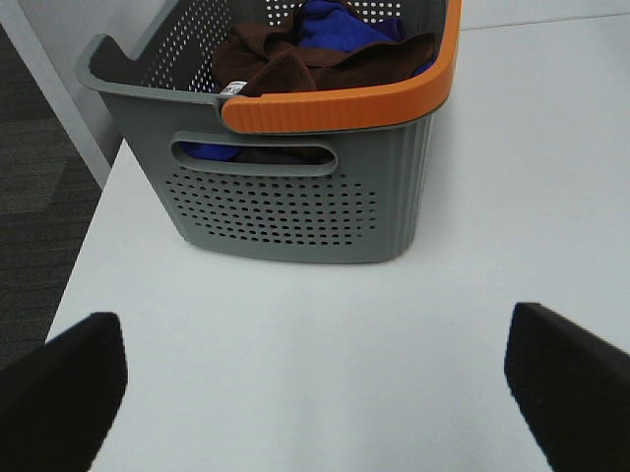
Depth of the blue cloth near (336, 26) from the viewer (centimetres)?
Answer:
Estimated at 59.6 centimetres.
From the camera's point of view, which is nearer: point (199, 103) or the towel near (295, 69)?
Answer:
Point (199, 103) sits closer.
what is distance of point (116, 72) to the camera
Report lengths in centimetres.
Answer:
Roughly 38.3 centimetres.
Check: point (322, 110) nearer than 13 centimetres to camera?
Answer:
no
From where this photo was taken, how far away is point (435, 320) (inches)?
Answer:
It's roughly 15.5 inches from the lens.
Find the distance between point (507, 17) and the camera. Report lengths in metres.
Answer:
Looks like 0.702 metres.
